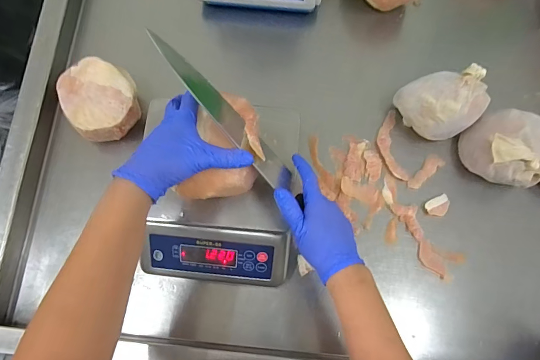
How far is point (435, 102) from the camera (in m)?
0.541
